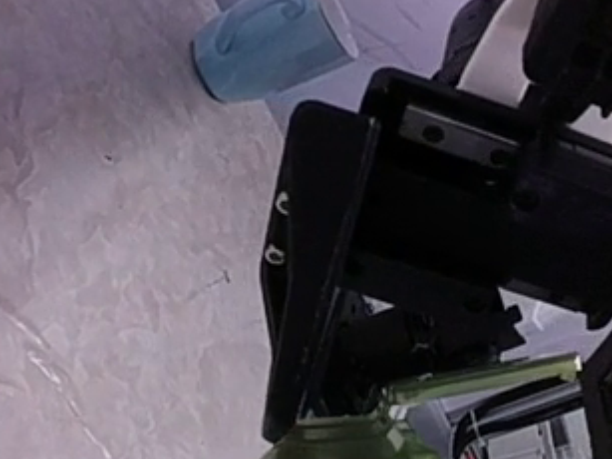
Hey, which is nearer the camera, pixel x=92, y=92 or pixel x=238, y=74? Pixel x=92, y=92
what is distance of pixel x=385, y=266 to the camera ~21.1 cm
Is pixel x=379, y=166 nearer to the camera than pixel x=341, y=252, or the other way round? Pixel x=341, y=252
